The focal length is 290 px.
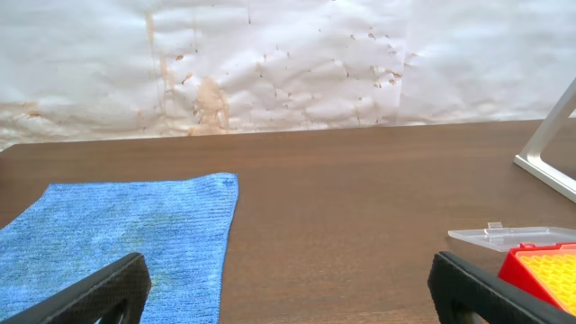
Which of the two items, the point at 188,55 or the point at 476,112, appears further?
the point at 476,112

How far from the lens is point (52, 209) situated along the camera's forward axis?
416 mm

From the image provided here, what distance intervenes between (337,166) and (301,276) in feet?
0.781

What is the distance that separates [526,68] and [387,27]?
318 millimetres

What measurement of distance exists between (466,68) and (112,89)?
72.8cm

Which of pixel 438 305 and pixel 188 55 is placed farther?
pixel 188 55

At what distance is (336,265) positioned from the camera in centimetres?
31.7

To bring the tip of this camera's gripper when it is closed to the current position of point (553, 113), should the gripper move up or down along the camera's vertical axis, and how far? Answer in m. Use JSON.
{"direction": "up", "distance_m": 0.108}

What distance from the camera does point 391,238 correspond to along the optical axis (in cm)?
35.0

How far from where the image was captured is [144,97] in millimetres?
599

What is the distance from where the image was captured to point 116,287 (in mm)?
83

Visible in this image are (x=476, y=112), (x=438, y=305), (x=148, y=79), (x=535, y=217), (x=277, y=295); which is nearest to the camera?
(x=438, y=305)

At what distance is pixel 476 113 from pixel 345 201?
44.0 cm

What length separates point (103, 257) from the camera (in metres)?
0.333

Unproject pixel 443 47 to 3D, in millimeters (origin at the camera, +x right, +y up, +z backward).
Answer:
(320, 231, -576)

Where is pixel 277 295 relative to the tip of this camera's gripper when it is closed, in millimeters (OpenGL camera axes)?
(-5, -95, -191)

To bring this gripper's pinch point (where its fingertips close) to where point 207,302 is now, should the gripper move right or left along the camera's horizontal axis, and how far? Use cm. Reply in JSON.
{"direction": "left", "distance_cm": 7.3}

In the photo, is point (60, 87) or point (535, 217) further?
point (60, 87)

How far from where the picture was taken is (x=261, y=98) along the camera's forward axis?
608 millimetres

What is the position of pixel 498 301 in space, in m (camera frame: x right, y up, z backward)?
(0.048, -0.031, -0.065)

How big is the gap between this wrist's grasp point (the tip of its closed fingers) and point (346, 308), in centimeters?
21.2

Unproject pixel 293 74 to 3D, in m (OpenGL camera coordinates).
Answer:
(0.023, 0.179, -0.588)

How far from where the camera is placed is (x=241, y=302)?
0.924 feet

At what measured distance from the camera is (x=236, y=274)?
31.1 centimetres

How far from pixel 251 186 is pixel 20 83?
531 millimetres

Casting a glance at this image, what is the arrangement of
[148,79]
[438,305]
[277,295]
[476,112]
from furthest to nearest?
[476,112] > [148,79] > [277,295] > [438,305]
